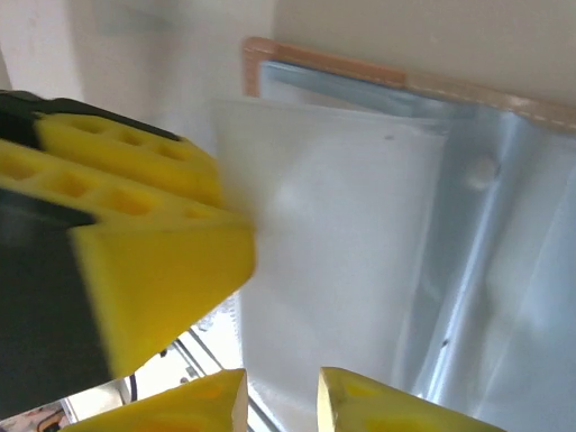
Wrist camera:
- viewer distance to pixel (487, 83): 8.9 cm
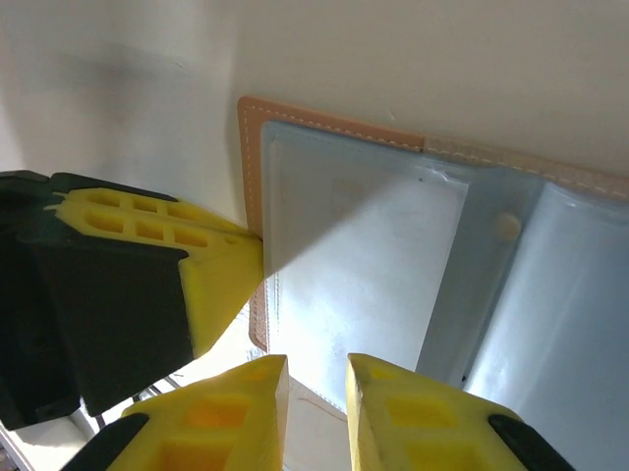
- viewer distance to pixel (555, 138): 7.5 cm
